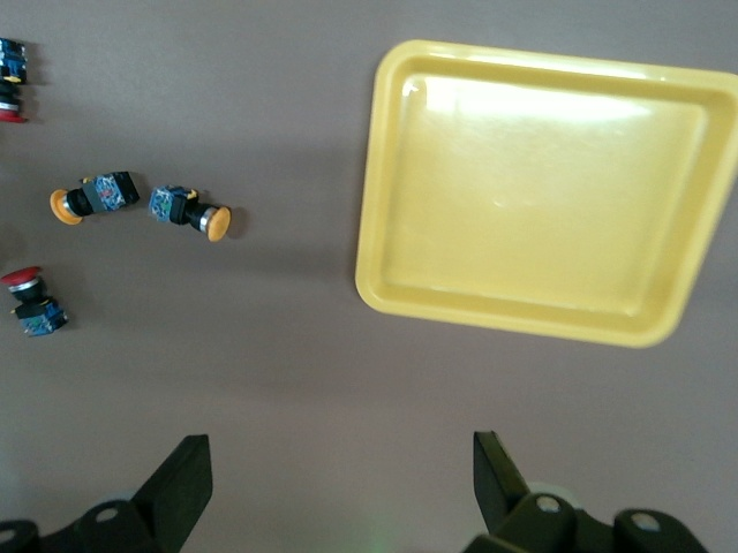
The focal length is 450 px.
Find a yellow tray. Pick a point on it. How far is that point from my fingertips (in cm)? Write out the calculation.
Where the fingertips would meet: at (342, 440), depth ≈ 16.4 cm
Yellow tray: at (543, 189), depth ≈ 44.4 cm
Forward = object depth - fingertip depth = 44.4 - 16.4 = 28.0 cm
Right of the fingertips ≈ 18.2 cm
Down from the fingertips ≈ -14.8 cm
Distance = sqrt(forward^2 + right^2 + down^2) = sqrt(28.0^2 + 18.2^2 + (-14.8)^2) = 36.5 cm
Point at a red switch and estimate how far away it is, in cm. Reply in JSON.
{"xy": [32, 303], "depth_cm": 51.9}
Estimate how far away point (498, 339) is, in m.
0.502
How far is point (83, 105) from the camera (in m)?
0.459
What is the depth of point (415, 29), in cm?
40.7
